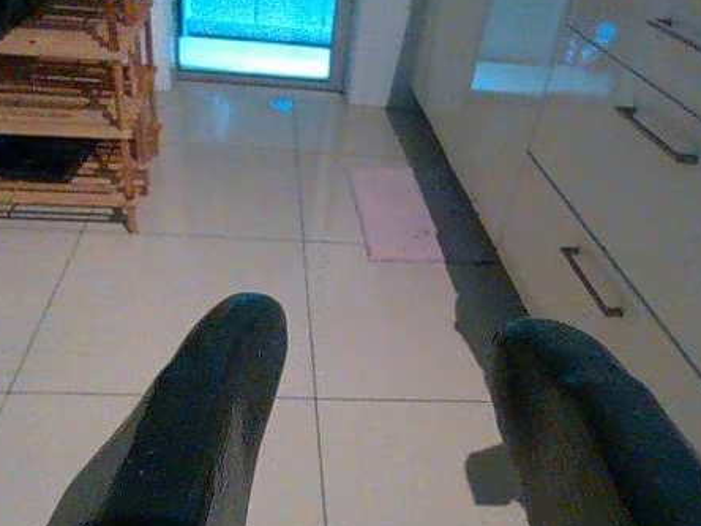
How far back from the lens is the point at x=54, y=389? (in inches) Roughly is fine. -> 42
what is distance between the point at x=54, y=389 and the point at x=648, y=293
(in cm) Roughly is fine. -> 93
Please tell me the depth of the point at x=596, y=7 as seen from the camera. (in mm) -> 1060
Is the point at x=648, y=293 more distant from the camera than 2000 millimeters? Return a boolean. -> false
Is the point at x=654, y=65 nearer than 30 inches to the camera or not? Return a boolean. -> false
